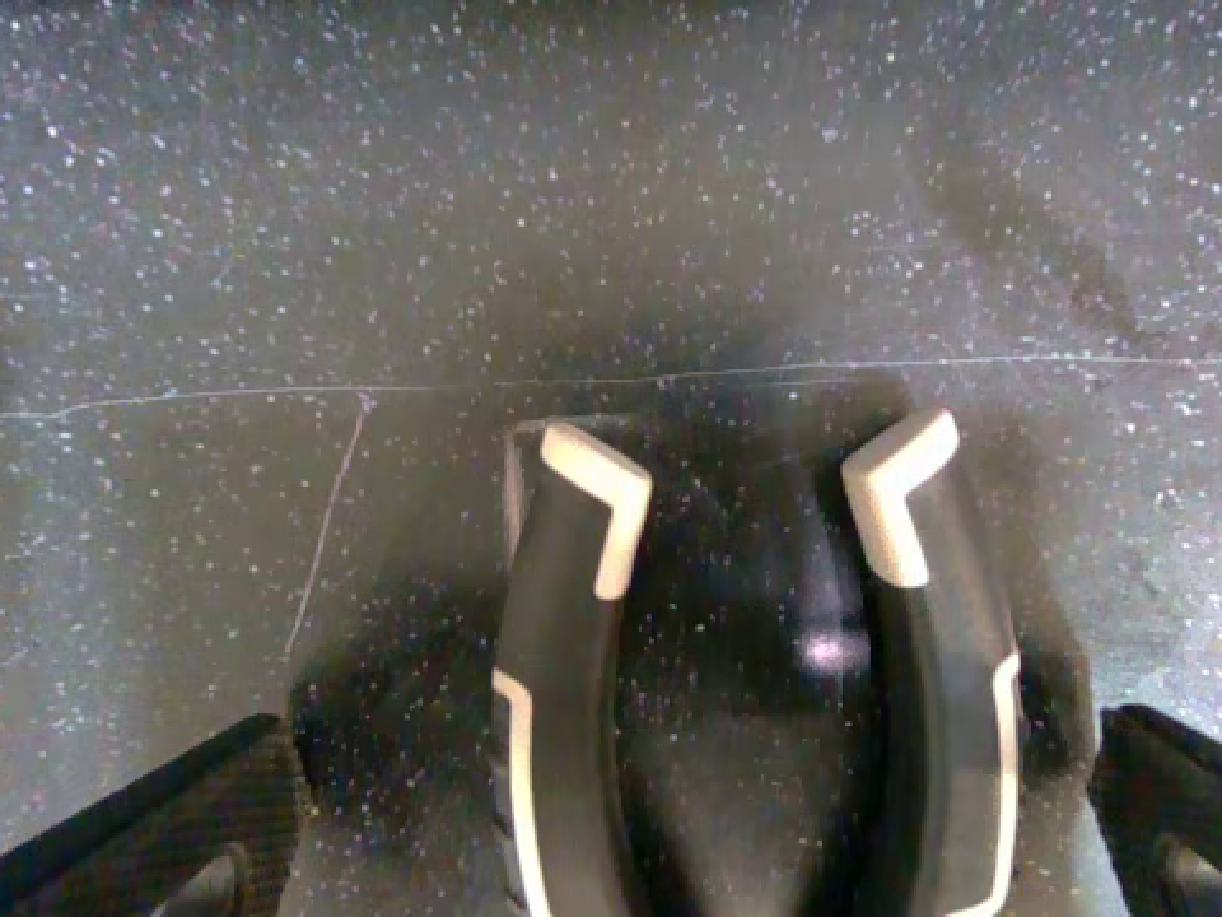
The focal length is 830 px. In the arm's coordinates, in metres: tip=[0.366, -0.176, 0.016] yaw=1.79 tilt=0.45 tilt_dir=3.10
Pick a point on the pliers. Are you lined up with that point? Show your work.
Pliers: pixel (551, 635)
Going straight down, the gripper lands at: (680, 757)
Error right in the image ≈ -0.014 m
Error up in the image ≈ 0.019 m
Image right, in the arm's axes = (cos(yaw), sin(yaw)) = (cos(1.79), sin(1.79)) = (-0.217, 0.976)
Image up, in the arm's axes = (-sin(yaw), cos(yaw)) = (-0.976, -0.217)
Move = error right × image right + error up × image up = -0.014 × (-0.217, 0.976) + 0.019 × (-0.976, -0.217) = (-0.016, -0.018) m
New position = tip + move = (0.366, -0.176) + (-0.016, -0.018) = (0.350, -0.194) m
Distance to move = √((-0.016)² + (-0.018)²) = 0.024 m
Lined up (within 0.02 m)? 0.024 ≥ 0.02, so no
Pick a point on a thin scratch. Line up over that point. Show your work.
Thin scratch: pixel (1073, 357)
Going straight down, the gripper lands at: (680, 757)
Error right in the image ≈ 0.046 m
Error up in the image ≈ 0.048 m
Image right, in the arm's axes = (cos(yaw), sin(yaw)) = (cos(1.79), sin(1.79)) = (-0.217, 0.976)
Image up, in the arm's axes = (-sin(yaw), cos(yaw)) = (-0.976, -0.217)
Move = error right × image right + error up × image up = 0.046 × (-0.217, 0.976) + 0.048 × (-0.976, -0.217) = (-0.057, 0.034) m
New position = tip + move = (0.366, -0.176) + (-0.057, 0.034) = (0.309, -0.142) m
Distance to move = √((-0.057)² + 0.034²) = 0.066 m
Lined up before the move (within 0.02 m)? 0.066 ≥ 0.02, so no
